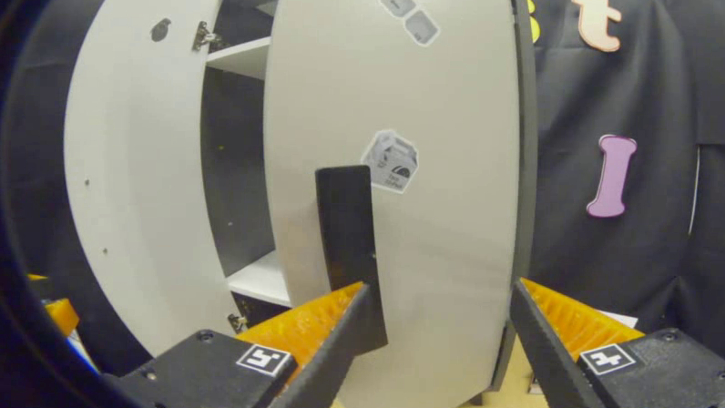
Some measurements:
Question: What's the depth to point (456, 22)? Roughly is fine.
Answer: About 23 cm

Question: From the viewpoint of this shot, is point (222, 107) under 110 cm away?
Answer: Yep

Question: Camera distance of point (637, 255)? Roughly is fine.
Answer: About 63 cm

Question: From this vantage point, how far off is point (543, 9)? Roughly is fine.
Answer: About 61 cm

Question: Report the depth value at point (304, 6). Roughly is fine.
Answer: About 20 cm

